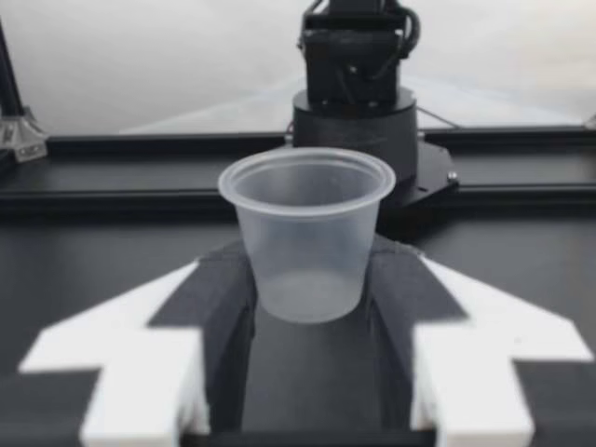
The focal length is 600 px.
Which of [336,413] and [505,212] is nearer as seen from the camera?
[336,413]

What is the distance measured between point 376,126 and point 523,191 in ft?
0.505

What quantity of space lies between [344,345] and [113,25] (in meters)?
0.621

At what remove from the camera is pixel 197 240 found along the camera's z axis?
0.527m

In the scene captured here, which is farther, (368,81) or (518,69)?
(518,69)

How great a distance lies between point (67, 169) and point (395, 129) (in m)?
0.405

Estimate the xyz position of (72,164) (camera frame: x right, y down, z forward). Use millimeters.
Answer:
(-296, -68, 719)

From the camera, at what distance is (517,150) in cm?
67.5

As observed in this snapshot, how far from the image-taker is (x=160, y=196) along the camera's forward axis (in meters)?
0.585

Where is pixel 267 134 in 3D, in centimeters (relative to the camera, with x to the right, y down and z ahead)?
(-6.0, -10.7, 73.8)

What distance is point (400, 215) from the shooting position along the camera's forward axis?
0.540 metres

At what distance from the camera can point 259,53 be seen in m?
0.868

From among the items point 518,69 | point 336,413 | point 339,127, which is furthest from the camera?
point 518,69

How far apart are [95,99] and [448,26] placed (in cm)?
51.2

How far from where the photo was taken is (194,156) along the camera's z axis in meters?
0.719

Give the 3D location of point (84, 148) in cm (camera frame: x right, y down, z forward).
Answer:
(-29.4, -9.1, 75.2)

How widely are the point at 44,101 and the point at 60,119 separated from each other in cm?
3.3

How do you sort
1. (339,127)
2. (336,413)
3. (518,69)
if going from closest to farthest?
(336,413) → (339,127) → (518,69)

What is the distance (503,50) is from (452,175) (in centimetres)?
33.2

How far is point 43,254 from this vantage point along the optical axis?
1.714 ft

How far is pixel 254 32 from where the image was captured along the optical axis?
852mm

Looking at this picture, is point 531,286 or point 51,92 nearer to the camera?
point 531,286

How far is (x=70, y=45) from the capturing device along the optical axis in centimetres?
81.3
